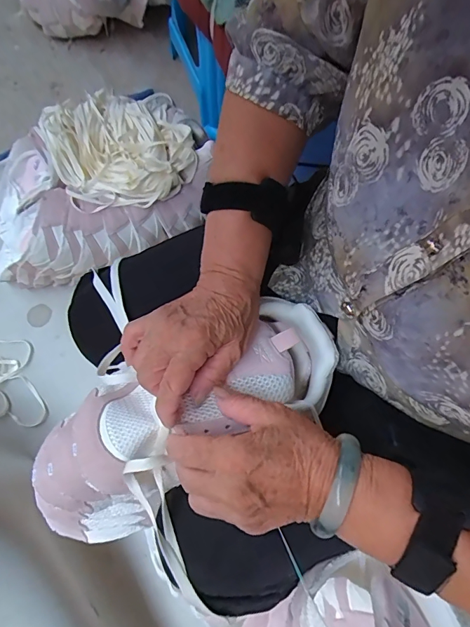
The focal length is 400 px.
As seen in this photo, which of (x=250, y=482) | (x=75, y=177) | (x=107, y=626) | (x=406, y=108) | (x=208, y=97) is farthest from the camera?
(x=208, y=97)

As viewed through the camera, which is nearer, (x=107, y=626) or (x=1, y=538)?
(x=1, y=538)

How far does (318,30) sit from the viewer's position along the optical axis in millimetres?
267

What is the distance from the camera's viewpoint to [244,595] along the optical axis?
33.5 cm

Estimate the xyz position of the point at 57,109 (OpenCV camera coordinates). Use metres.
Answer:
(-0.333, -0.383, 0.757)

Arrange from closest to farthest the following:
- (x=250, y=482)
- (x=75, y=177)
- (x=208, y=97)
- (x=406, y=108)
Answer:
(x=406, y=108), (x=250, y=482), (x=75, y=177), (x=208, y=97)

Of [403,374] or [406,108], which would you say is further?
[403,374]

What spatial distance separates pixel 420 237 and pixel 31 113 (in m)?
1.158

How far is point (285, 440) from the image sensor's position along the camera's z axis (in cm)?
26.0

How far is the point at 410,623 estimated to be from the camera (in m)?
0.354

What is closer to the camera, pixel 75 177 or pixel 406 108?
pixel 406 108

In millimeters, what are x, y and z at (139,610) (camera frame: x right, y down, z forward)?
(-165, 517, 703)

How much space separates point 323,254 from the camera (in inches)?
14.13

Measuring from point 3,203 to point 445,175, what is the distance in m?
0.901

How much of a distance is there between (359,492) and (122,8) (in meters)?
1.088

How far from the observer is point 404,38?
210 mm

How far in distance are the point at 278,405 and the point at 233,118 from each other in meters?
0.217

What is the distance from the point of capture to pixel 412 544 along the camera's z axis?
23.0 centimetres

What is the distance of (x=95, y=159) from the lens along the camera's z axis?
740mm

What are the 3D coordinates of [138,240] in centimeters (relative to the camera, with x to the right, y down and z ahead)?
(-17.3, -13.1, 72.3)

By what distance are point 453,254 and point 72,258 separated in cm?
66.5

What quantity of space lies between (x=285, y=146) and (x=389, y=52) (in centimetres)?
10.4

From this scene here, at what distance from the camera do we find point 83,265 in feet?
2.359
